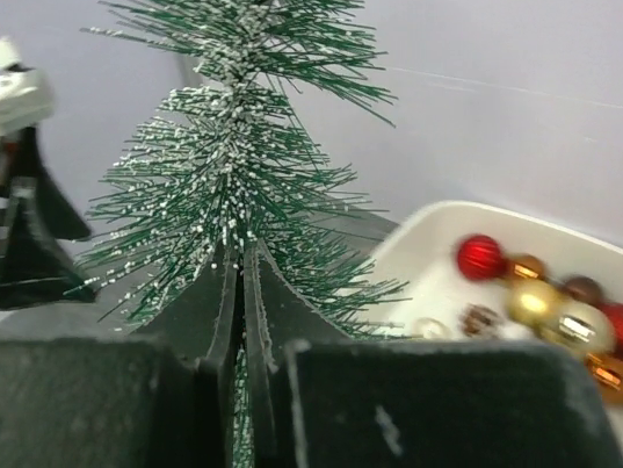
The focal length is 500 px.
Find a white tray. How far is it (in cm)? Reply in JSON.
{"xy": [414, 253], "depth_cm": 61.8}
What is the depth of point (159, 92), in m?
0.868
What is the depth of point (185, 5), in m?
0.139
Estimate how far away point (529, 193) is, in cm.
57.0
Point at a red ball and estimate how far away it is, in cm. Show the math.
Location: (479, 259)
Edge pixels: (480, 235), (480, 280)
Size in pixels = 280 - 235 = 45 px
Actual size ≈ 5.3 cm
Depth = focal length * actual size / size in pixels = 500 * 5.3 / 45 = 58.9 cm
